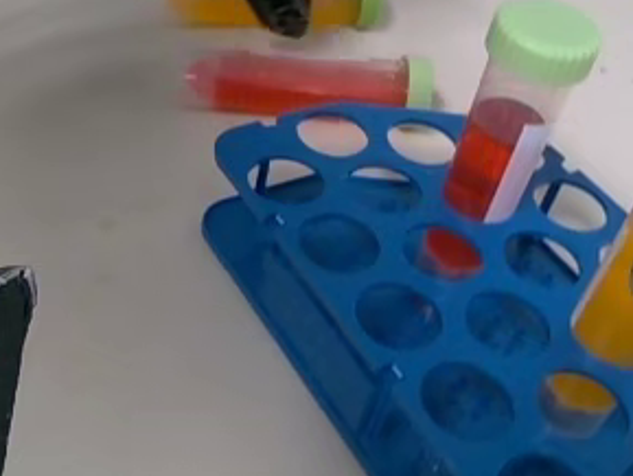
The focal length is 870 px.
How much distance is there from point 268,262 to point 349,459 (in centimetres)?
7.1

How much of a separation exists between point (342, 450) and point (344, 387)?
0.079ft

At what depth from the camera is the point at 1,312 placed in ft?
0.29

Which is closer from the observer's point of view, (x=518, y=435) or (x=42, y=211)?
(x=518, y=435)

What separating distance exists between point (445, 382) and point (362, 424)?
31 mm

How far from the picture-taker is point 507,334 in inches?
11.21

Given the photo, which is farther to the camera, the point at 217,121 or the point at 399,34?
the point at 399,34

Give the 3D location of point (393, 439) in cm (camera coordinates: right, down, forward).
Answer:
(2.3, 6.4, 27.6)

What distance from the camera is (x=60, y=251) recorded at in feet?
1.06

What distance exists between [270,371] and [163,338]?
40 millimetres

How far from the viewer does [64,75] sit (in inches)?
15.73

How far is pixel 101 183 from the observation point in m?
0.35

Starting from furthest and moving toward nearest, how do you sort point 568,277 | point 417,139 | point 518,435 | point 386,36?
1. point 386,36
2. point 417,139
3. point 568,277
4. point 518,435

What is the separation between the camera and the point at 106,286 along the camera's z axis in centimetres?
31.7

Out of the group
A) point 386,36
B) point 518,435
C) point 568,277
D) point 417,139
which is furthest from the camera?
point 386,36

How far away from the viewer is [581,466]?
248 millimetres

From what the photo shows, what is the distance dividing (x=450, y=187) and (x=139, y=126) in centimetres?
14.8

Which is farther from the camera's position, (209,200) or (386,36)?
(386,36)

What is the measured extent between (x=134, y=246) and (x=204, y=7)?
0.536 ft

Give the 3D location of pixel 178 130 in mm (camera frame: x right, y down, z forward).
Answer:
(-63, -48, 386)

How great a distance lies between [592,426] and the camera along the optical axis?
0.26 meters

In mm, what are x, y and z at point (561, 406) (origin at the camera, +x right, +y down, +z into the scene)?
(73, 51, 266)

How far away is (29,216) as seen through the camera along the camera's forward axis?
1.094 ft
